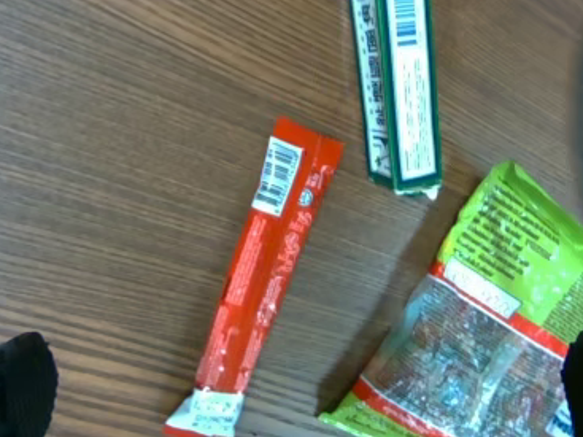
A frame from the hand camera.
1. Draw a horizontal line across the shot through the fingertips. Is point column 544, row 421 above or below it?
Below.
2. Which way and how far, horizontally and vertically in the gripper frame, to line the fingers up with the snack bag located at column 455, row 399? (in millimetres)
Right: 75 millimetres, then down: 152 millimetres.
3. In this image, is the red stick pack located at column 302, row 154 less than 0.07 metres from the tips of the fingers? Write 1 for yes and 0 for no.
0
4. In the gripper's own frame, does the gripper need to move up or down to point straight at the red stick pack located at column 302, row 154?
Down.
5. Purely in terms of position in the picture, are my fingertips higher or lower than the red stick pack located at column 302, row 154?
Lower.
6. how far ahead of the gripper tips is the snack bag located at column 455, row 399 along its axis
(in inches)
5 inches.
